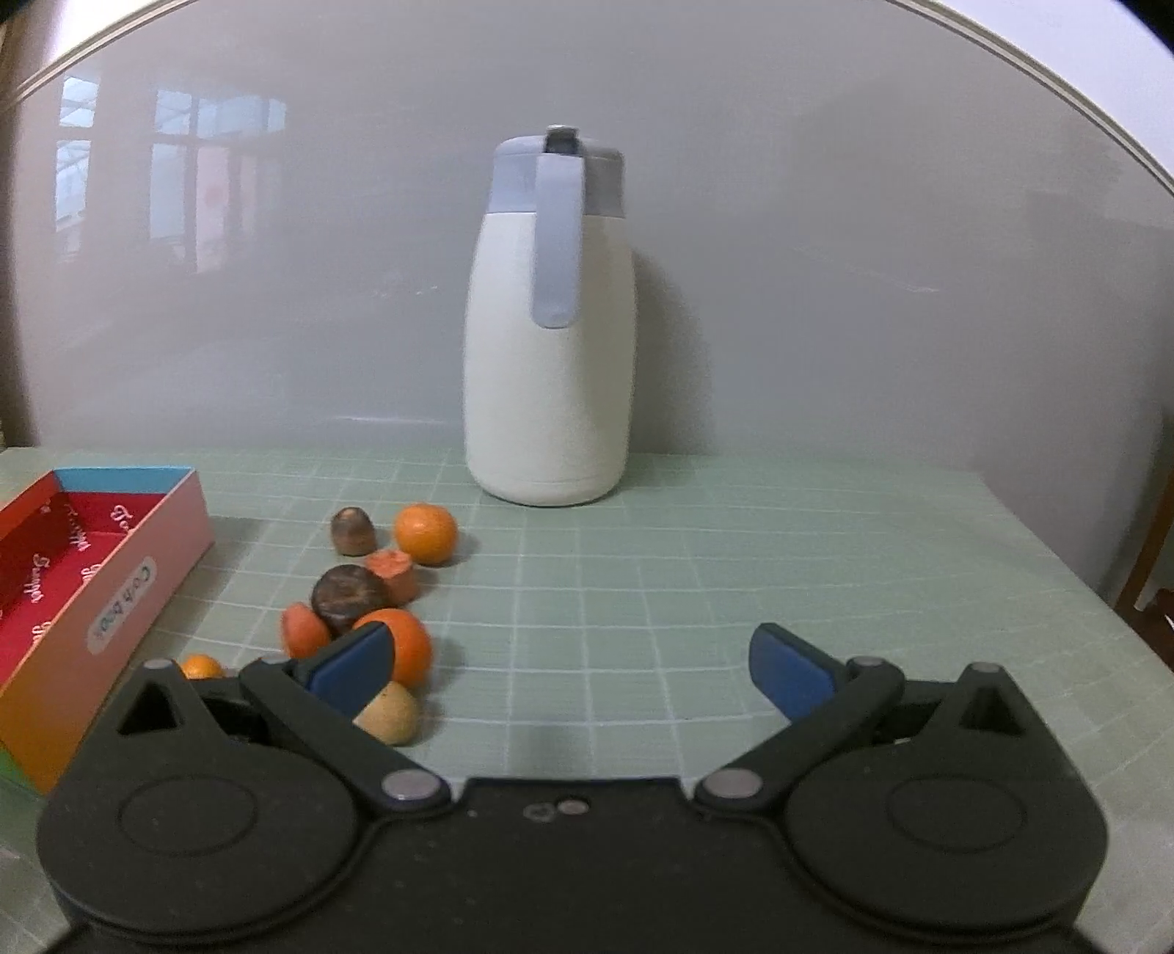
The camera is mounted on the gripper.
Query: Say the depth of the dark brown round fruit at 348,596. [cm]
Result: 26.7 cm, roughly.
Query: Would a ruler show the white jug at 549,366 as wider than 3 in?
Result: Yes.
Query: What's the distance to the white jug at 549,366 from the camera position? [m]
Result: It's about 0.360 m away.
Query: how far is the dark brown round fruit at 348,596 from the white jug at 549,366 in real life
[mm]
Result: My estimate is 196 mm.
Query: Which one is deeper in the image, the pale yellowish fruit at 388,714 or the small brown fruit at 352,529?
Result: The small brown fruit, by depth.
